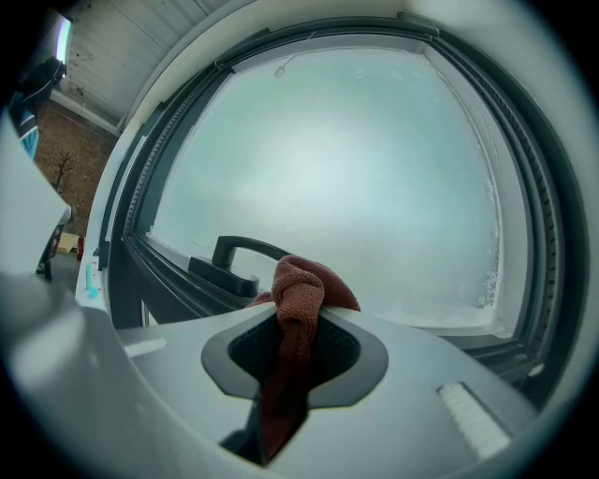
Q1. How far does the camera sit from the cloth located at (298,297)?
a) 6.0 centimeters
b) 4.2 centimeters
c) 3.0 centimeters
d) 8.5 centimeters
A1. d

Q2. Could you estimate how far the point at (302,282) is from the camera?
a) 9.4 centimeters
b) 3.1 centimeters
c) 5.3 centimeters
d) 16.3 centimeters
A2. a

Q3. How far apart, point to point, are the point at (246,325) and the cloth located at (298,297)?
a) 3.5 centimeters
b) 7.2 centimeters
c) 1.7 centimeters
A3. a

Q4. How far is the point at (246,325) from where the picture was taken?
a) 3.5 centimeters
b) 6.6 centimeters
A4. b

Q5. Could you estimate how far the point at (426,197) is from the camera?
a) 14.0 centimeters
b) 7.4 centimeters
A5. a

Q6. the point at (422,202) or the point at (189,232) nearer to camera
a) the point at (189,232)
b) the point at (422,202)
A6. b

